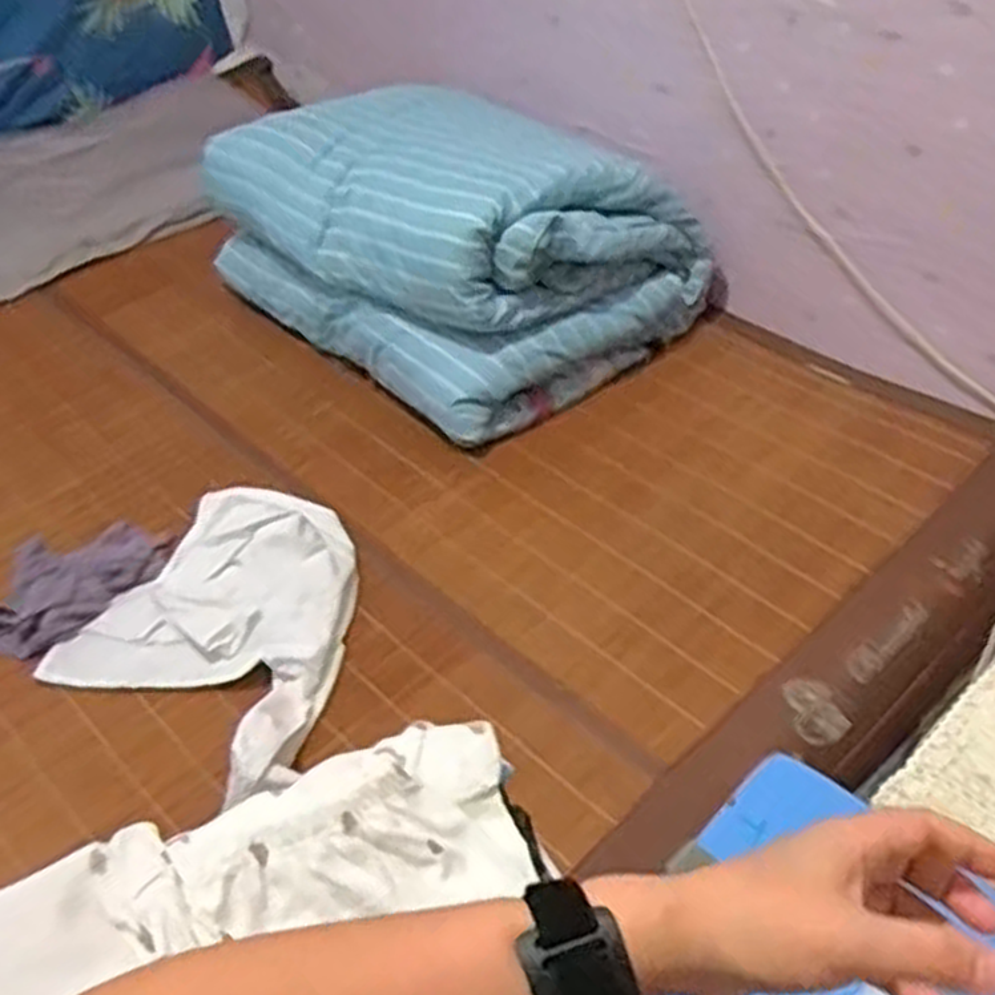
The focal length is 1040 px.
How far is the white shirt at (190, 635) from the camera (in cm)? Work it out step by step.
Edge pixels: (34, 676), (354, 547)
Real span ≈ 40.4 cm
Span in pixels = sqrt((354 - 34)^2 + (676 - 547)^2) = 345 px
Depth = focal length * real span / span in pixels = 1040 * 40.4 / 345 = 121.8 cm
